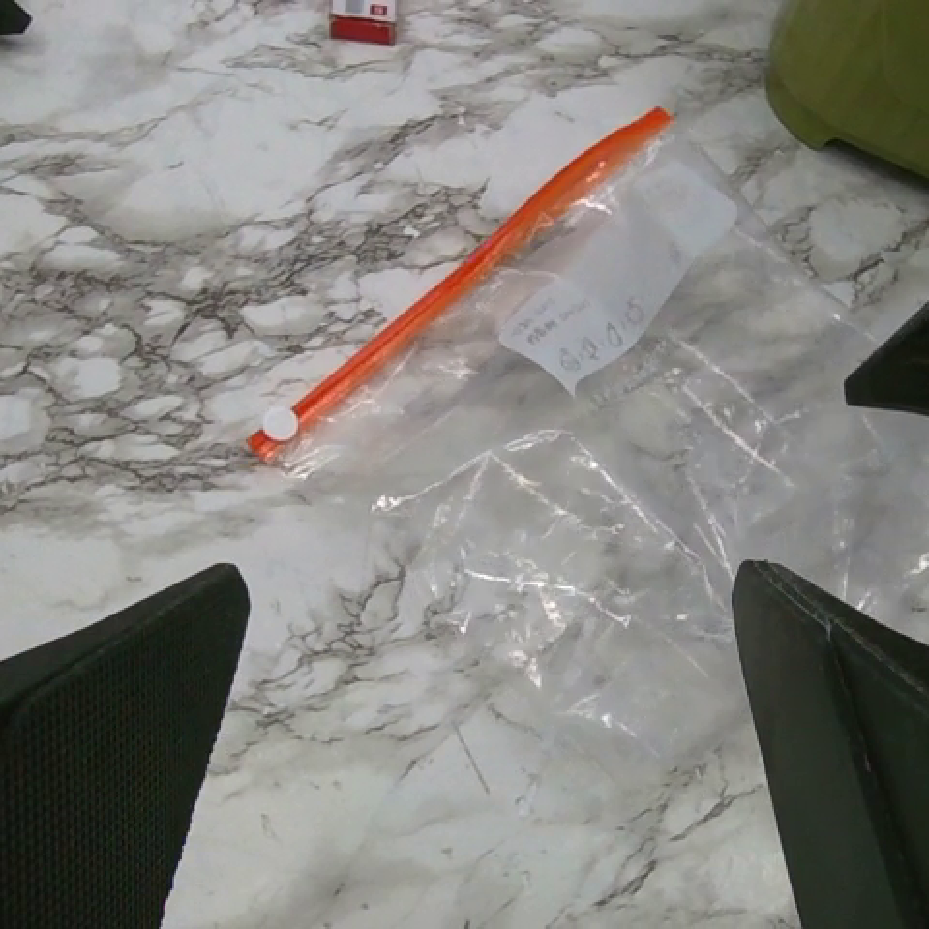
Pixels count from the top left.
Is the white label near (x=581, y=320) less than 20 cm from where the fingers end? nope
